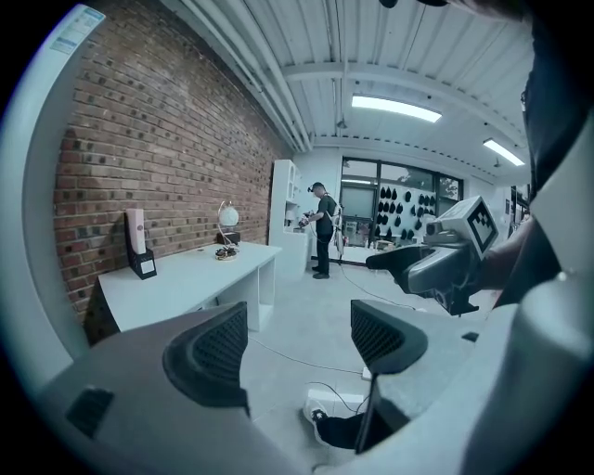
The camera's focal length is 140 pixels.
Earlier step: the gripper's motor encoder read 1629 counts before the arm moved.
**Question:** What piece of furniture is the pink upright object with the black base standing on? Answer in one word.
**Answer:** Table

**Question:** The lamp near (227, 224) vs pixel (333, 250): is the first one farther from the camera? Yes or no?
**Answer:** no

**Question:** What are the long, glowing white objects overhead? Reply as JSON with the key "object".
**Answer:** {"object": "ceiling lights"}

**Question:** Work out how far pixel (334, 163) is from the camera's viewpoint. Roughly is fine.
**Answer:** around 290 cm

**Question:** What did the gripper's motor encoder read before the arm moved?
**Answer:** The motor encoder read 1629 counts.

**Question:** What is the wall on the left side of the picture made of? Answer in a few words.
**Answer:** Reddish-brown bricks

